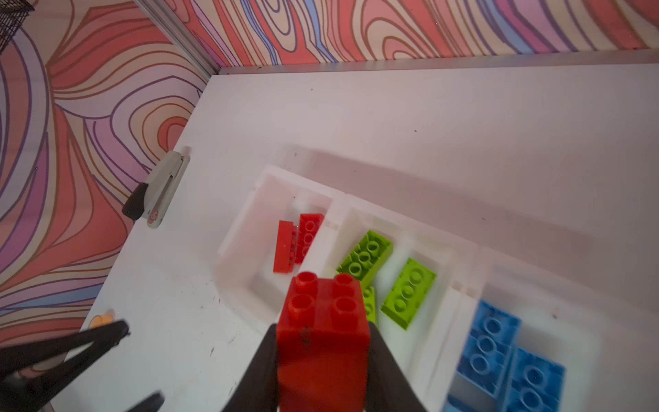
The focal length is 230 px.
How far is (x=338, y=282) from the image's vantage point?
0.305 ft

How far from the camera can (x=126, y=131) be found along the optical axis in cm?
50.1

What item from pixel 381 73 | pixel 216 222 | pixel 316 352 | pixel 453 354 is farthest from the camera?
pixel 216 222

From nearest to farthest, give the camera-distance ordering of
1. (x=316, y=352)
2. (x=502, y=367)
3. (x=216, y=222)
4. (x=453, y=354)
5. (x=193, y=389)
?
(x=316, y=352), (x=453, y=354), (x=502, y=367), (x=193, y=389), (x=216, y=222)

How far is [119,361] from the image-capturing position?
391mm

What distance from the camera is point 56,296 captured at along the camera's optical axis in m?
0.460

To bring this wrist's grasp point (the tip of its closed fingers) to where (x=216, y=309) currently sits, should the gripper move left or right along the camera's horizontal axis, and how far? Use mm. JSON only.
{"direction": "left", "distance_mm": 151}

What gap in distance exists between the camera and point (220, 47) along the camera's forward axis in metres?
0.548

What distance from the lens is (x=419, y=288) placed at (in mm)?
245

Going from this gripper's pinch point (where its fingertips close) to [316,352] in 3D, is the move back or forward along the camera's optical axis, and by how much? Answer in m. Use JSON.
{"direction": "back", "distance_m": 0.019}

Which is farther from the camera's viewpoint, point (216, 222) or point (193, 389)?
point (216, 222)

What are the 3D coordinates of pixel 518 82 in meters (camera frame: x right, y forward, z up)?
(0.253, 0.289, 0.144)

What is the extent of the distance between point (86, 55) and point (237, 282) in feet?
1.612

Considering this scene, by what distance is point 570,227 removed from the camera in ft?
0.735

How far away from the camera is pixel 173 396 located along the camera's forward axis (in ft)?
1.083

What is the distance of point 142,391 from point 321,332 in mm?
450

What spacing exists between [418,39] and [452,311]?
1.204ft

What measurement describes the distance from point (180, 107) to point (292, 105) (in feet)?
1.116

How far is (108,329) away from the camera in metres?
0.178

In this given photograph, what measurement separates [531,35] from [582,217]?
228 mm

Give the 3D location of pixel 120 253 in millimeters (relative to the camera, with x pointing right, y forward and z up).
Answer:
(-414, 488, -97)

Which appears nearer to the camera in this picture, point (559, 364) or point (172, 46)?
point (559, 364)

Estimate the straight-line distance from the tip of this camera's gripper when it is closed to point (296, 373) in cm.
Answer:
1.8

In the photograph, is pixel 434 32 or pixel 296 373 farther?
pixel 434 32

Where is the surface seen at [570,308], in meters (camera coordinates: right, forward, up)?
(0.225, 0.204, -0.086)

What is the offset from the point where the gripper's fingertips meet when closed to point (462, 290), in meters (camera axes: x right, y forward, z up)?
(0.111, 0.080, -0.011)

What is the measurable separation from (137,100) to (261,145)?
1.048ft
